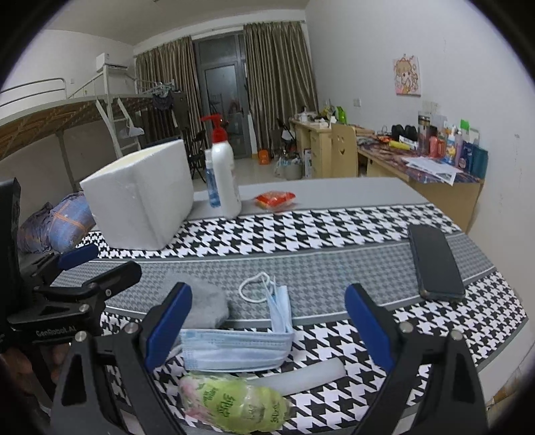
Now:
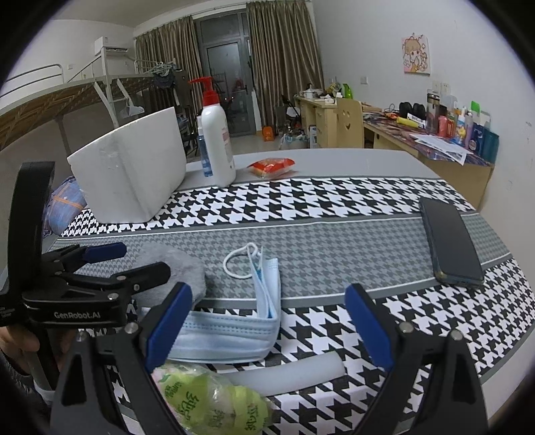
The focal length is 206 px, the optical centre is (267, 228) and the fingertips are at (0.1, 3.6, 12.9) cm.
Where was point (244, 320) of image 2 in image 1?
[263, 335]
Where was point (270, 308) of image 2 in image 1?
[285, 325]
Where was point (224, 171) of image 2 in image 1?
[232, 205]
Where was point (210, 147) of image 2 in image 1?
[219, 181]
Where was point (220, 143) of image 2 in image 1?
[228, 178]
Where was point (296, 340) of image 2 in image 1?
[305, 350]
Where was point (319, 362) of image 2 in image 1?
[325, 366]
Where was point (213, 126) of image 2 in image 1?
[222, 163]
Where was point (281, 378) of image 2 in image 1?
[294, 381]
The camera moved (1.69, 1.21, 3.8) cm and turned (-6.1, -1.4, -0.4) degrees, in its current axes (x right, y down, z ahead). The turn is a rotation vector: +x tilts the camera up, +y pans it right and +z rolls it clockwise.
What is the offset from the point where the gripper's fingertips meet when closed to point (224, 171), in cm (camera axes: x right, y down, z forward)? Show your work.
Same point in image 1: (232, 205)
Lens distortion: too large to triangulate
Estimated depth ~ 33.6 cm
Right of the camera ~ -7.5 cm
Down from the camera ~ -9.6 cm
From the fingertips = (right, down, depth) - fingertips = (-7.5, -9.6, 33.6) - (0.1, 3.6, 12.9) = (-7.6, -13.2, 20.7) cm
Between the fingers? no
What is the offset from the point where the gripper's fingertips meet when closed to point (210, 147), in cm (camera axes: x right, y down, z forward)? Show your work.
Same point in image 1: (219, 181)
Lens distortion: too large to triangulate
Estimated depth ~ 30.8 cm
Right of the camera ~ -9.4 cm
Down from the camera ~ -13.2 cm
From the fingertips = (right, down, depth) - fingertips = (-9.4, -13.2, 30.8) - (0.1, 3.6, 12.9) = (-9.5, -16.8, 17.9) cm
Between the fingers? no
